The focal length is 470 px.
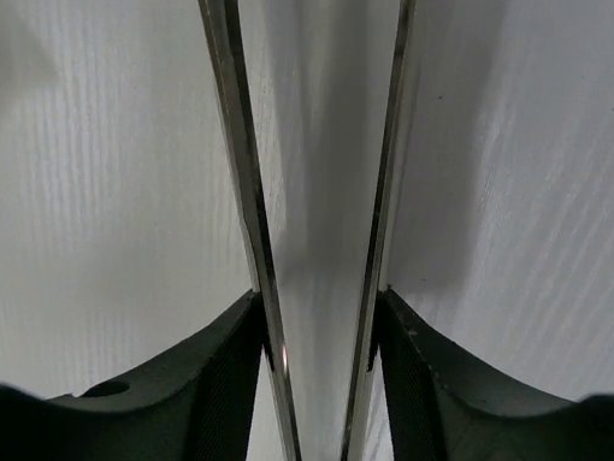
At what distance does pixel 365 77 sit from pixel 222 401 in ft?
0.290

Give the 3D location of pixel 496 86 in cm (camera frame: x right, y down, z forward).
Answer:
(5.0, -3.8, 12.2)

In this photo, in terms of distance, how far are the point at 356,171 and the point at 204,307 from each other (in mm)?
73

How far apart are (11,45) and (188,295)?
0.092 metres

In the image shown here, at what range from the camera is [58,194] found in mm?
158

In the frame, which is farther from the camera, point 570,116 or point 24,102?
point 24,102

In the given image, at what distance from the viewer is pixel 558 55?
0.381 feet

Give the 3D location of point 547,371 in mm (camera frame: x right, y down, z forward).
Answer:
(82, 48, 155)

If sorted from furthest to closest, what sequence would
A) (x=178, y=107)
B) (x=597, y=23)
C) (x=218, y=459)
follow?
(x=178, y=107) → (x=597, y=23) → (x=218, y=459)

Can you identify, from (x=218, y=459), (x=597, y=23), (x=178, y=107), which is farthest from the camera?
(x=178, y=107)

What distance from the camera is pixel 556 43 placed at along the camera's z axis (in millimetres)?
115

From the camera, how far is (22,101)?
14.6 centimetres

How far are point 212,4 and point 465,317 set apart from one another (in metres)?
0.120

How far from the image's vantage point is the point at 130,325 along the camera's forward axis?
0.176 m

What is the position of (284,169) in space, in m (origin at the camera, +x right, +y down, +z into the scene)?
(-0.007, -0.018, 0.141)

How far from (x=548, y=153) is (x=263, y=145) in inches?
3.16

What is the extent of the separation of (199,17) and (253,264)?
75mm

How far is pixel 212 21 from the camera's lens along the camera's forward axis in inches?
5.00

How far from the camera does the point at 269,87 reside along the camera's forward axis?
132mm

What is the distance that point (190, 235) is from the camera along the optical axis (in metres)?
0.156

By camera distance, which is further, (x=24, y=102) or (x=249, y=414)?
(x=24, y=102)

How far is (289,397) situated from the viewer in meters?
0.175

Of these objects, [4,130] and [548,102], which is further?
[4,130]
